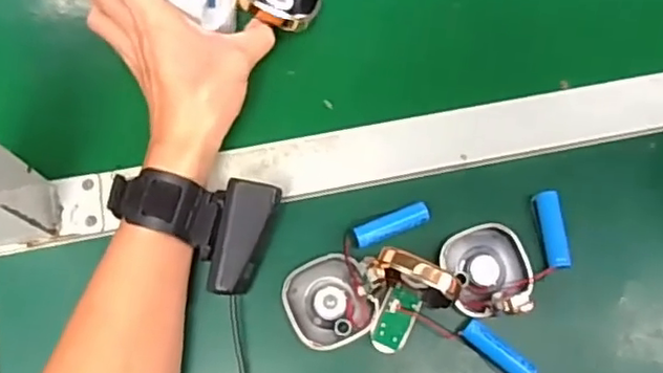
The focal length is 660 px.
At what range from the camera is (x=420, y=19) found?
0.675 meters

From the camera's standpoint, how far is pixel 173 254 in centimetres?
38.1

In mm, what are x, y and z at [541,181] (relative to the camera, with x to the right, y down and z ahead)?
(142, -3, 442)

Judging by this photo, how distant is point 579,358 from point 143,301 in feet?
0.893

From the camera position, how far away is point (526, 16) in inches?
25.24

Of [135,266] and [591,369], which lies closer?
[135,266]

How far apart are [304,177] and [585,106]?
19.9 centimetres

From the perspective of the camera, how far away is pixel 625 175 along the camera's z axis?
0.451 m

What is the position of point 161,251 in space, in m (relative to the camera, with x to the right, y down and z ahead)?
(-0.097, 0.037, 0.375)

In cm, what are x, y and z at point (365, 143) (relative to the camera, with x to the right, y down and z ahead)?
(2.3, -3.0, 44.8)

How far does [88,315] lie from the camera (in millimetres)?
363

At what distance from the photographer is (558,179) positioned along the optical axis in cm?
44.3

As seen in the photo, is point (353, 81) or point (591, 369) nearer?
point (591, 369)

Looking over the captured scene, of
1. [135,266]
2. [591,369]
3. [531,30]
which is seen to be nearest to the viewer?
[135,266]

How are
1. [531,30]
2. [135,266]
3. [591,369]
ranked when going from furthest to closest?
[531,30]
[591,369]
[135,266]

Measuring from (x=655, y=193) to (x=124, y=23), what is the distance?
0.371 m

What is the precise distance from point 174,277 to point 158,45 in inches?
5.49

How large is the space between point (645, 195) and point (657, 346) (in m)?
0.101

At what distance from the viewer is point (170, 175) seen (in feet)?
1.266

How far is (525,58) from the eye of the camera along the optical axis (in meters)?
0.647

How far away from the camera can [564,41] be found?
2.050 ft

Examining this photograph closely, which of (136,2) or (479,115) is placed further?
(479,115)

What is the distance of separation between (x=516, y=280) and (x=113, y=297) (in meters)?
0.245
